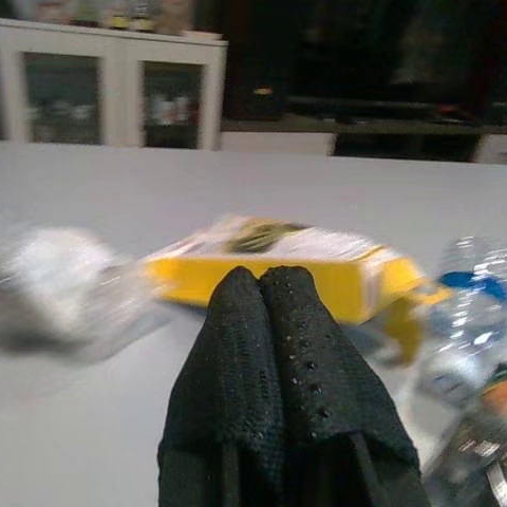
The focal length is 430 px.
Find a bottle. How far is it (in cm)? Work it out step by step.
Position in the image: (467, 326)
Edges: (431, 310), (506, 332)
Size in the image = √((506 - 431)² + (332 - 310)²) = 78 px
Physical size ≈ 4.8 cm
Depth = focal length × physical size / size in the image = 430 × 4.8 / 78 = 26.5 cm
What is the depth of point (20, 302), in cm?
23.2
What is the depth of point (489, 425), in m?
0.193
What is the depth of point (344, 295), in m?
0.227
